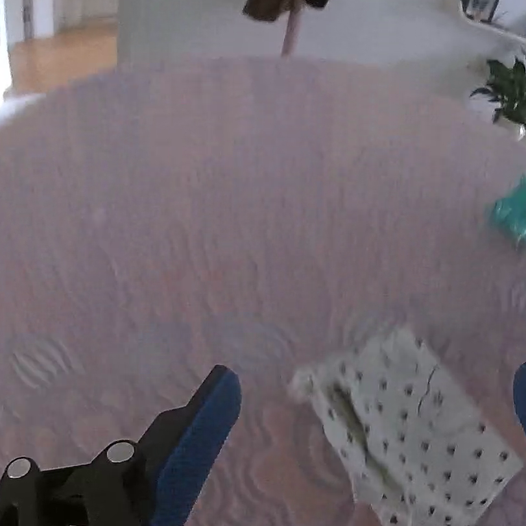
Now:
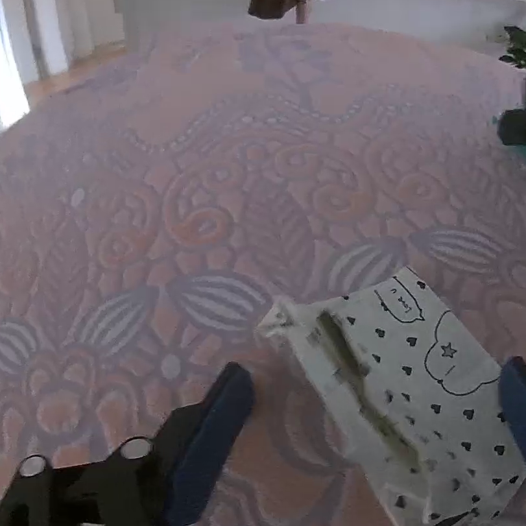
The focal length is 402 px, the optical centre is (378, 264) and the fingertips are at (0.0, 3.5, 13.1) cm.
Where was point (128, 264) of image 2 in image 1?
[157, 295]
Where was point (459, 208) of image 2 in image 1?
[448, 274]
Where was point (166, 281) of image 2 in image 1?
[197, 319]
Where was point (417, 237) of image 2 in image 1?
[414, 298]
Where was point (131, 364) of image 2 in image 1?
[170, 395]
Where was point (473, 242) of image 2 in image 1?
[458, 306]
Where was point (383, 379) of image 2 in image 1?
[387, 421]
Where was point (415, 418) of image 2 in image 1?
[407, 454]
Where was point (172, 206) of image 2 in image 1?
[197, 242]
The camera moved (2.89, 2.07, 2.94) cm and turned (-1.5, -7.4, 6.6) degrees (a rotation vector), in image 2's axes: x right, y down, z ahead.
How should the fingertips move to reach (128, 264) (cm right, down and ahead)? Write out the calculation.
Same point in image 1: (157, 295)
Lens distortion: too large to triangulate
Depth ≈ 14.6 cm
Right of the camera ≈ -10.6 cm
Down from the camera ≈ 0.0 cm
From the fingertips = (right, down, depth) - fingertips = (-10.6, 0.0, 14.6) - (0.0, 3.5, 13.1) = (-10.6, -3.5, 1.5) cm
Between the fingers? no
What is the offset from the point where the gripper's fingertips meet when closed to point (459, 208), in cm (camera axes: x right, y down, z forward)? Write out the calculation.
Same point in image 1: (448, 274)
Lens distortion: small
With the camera's turn undone = (448, 274) rotated by (1.5, 7.4, -6.6) degrees = (503, 252)
Disparity in x = 503 - 459 = 44 px
Pixels from centre = 503 - 378 = 125 px
Depth = (focal length × move right - pixels from centre × move ahead) / disparity = (402 × 2.89 - 125 × 2.94) / 44 = (1161.78 - 367.5) / 44 = 794.28 / 44 = 18.1 cm
Right of the camera = (x - centre x) × depth / focal length = (459 - 378) × 18.1 / 402 = 3.6 cm
Down from the camera = (y - centre y) × depth / focal length = (208 - 264) × 18.1 / 402 = -2.5 cm
From the fingertips = (right, down, depth) - fingertips = (3.6, -2.5, 18.1) - (0.0, 3.5, 13.1) = (3.6, -6.0, 5.0) cm
Between the fingers? no
